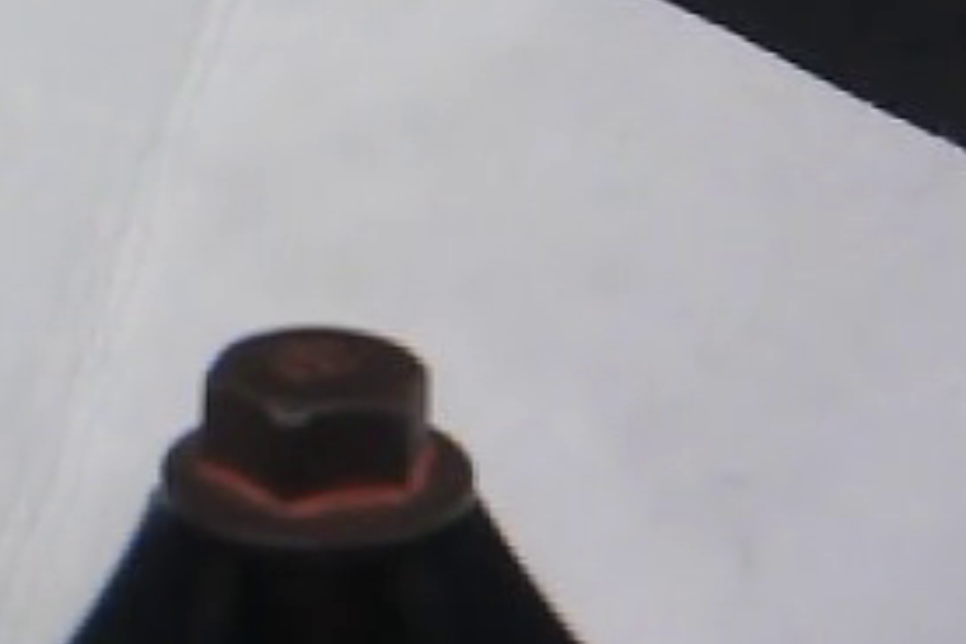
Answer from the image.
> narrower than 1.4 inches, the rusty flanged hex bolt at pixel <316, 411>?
Yes
